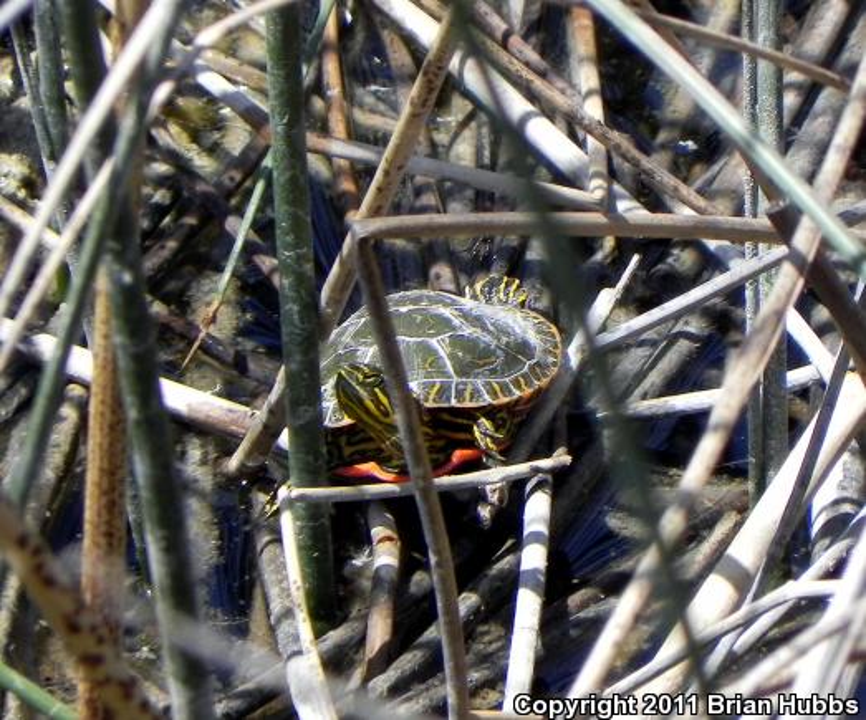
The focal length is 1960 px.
| the turtle at (442, 376) width | 9.7cm. |
| the turtle at (442, 376) depth | 98.8cm. |
